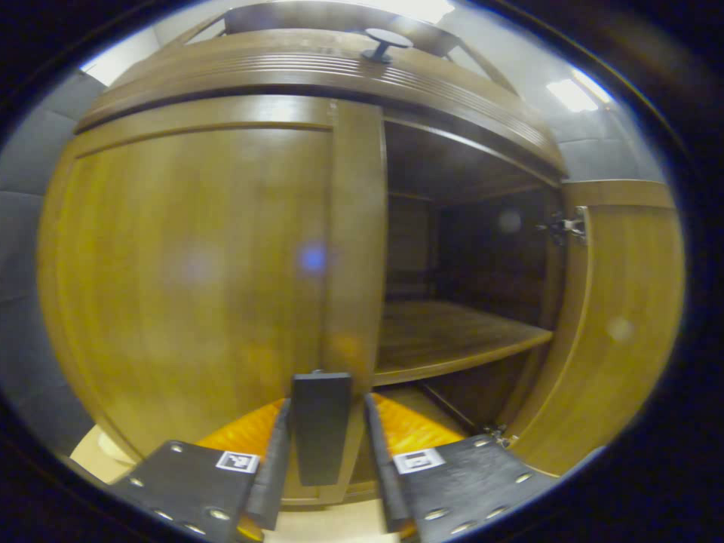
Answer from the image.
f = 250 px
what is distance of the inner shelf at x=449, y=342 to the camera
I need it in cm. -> 25.5 cm
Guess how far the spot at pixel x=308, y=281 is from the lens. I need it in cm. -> 15.0 cm
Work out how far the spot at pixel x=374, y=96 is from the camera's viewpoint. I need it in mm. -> 153 mm
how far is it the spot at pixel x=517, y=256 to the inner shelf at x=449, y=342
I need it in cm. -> 23.6 cm
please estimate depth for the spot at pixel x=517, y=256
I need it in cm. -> 36.1 cm
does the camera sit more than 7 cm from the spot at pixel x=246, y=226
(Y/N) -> Y
